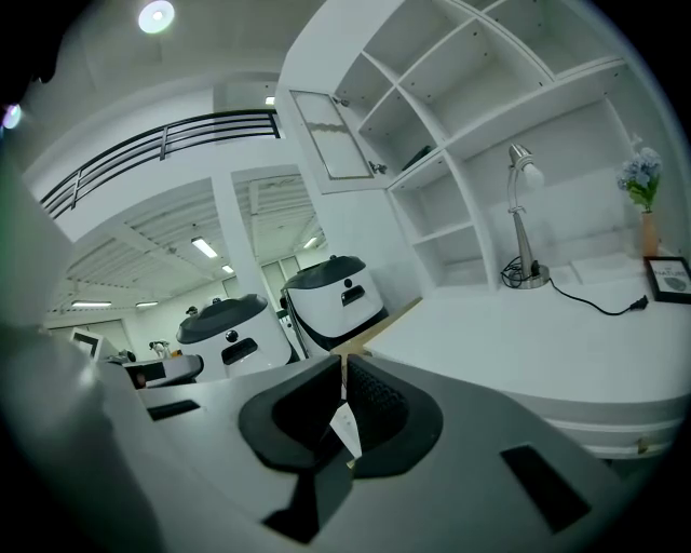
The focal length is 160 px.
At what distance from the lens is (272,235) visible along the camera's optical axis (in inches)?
155.00

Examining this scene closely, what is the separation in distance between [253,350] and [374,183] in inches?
35.56

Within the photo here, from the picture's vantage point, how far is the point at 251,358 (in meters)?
0.654

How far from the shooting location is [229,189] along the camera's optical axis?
130.8 cm

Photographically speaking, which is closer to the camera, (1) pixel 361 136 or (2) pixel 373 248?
(1) pixel 361 136

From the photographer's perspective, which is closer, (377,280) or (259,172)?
(377,280)

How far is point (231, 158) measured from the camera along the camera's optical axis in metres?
1.308

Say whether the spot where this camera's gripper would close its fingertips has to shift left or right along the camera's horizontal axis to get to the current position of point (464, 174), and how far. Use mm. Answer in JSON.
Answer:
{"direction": "right", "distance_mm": 410}

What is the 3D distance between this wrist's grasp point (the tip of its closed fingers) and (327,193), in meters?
0.509

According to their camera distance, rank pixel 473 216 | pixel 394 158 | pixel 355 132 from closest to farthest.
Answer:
1. pixel 473 216
2. pixel 355 132
3. pixel 394 158

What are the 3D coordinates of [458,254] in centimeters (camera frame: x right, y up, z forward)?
(54.7, 11.0, 68.3)

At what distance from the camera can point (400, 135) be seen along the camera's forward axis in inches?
25.00

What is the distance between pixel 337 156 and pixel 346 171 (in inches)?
2.91

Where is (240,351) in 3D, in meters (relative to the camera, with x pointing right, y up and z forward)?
(-0.469, -0.336, 0.628)

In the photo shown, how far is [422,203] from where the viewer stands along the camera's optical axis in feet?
2.348

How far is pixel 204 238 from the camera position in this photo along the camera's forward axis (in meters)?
2.580

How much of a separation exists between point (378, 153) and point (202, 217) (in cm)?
282.2

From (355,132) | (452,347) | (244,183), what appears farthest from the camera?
(244,183)

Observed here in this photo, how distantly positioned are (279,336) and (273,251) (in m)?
3.649

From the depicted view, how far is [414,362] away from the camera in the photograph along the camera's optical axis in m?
0.334

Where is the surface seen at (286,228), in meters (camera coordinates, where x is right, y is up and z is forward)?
(-1.493, 1.279, 4.030)

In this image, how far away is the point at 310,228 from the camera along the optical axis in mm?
4279

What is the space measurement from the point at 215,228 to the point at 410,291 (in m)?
3.347

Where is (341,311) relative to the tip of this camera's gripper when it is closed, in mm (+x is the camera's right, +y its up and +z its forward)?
(-5, -134, 770)

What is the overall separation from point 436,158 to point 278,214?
135.17 inches

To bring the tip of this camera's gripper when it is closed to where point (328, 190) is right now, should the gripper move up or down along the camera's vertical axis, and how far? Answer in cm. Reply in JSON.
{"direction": "up", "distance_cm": 33.6}
